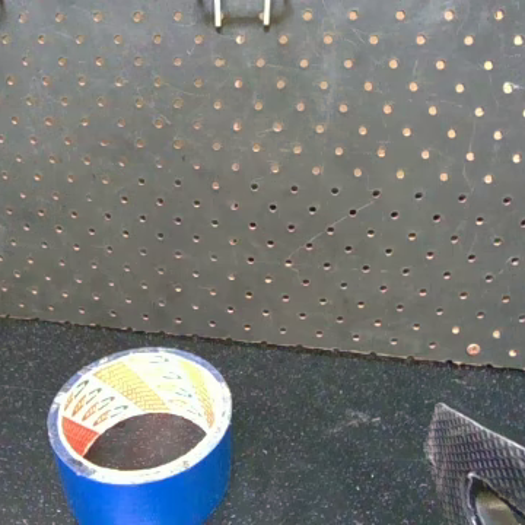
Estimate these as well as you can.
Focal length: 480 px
wrist image vertical delta from the gripper axis to the tape roll at pixel (x=140, y=438) = 0.150 m down
forward reach from the gripper tips to the tape roll at pixel (x=140, y=438) = 0.128 m
left/right shift for the tape roll at pixel (x=140, y=438) = 0.041 m to the left
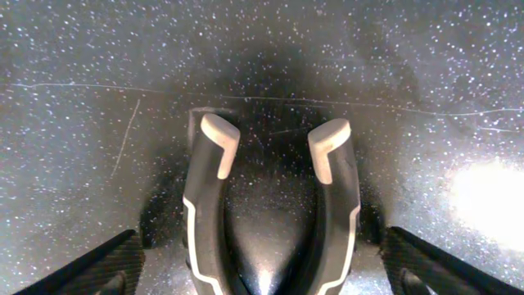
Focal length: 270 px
wrist image vertical delta from the gripper axis to the pliers at pixel (x=319, y=279) = 0.002 m down
left/right shift for the pliers at pixel (x=319, y=279) = 0.021 m to the right
